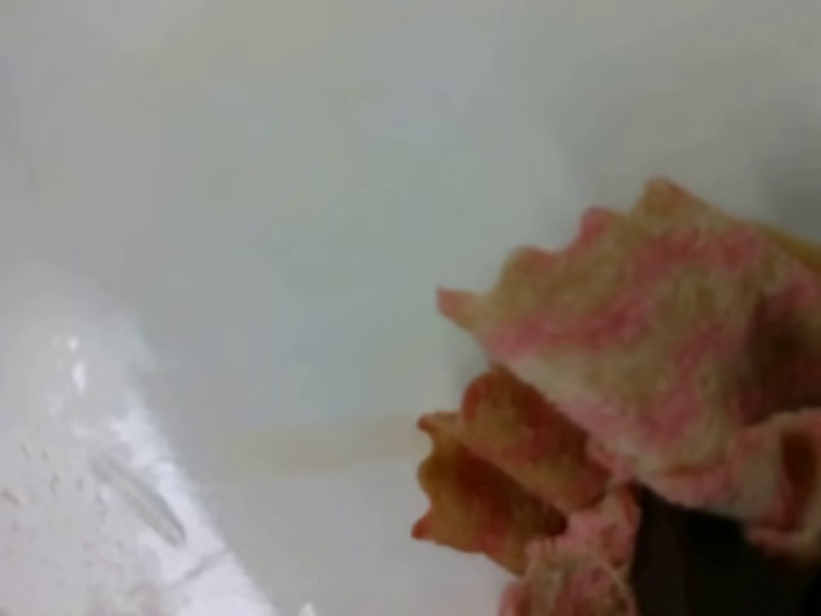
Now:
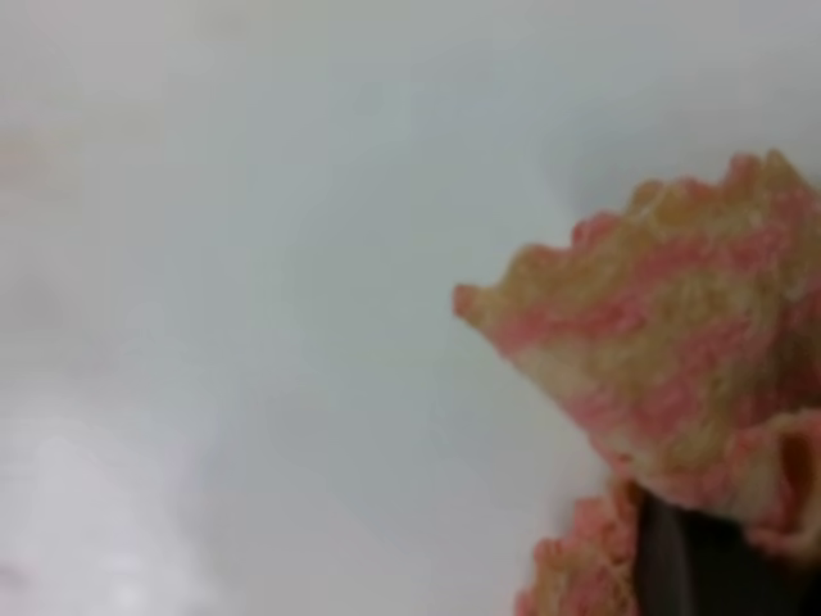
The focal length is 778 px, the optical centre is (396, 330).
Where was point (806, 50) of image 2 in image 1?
out of view
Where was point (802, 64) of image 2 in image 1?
out of view
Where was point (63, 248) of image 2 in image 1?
out of view
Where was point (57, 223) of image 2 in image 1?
out of view
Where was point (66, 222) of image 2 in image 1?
out of view
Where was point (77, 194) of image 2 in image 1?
out of view
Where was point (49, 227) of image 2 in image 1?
out of view
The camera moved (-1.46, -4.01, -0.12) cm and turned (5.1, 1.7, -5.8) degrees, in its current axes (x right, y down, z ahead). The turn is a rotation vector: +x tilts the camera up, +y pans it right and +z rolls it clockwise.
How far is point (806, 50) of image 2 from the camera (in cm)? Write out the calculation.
Match in image 1: out of view, so can't triangulate
Depth by eye ≈ 13.5 cm
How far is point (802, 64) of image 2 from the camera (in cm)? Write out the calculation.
Match in image 1: out of view, so can't triangulate
Depth by eye ≈ 13.6 cm
